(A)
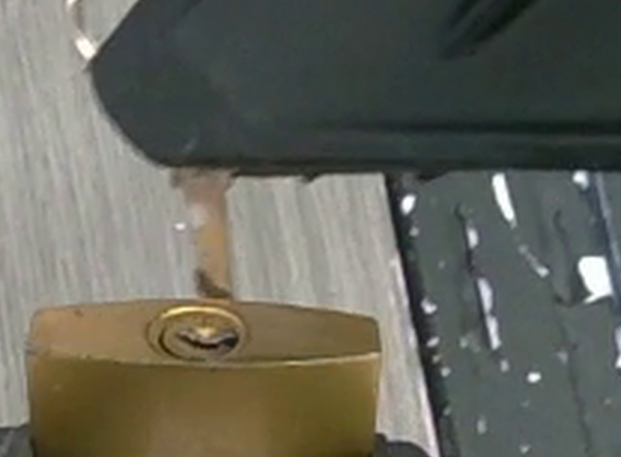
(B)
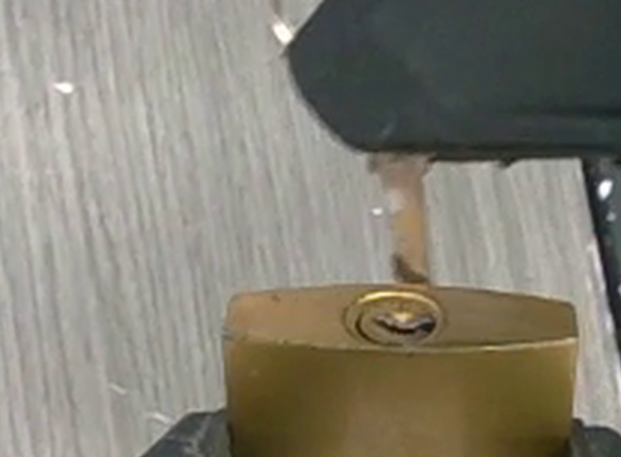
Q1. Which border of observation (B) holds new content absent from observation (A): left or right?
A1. left

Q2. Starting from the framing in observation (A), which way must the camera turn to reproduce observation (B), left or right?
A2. left

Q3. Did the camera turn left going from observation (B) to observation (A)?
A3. no

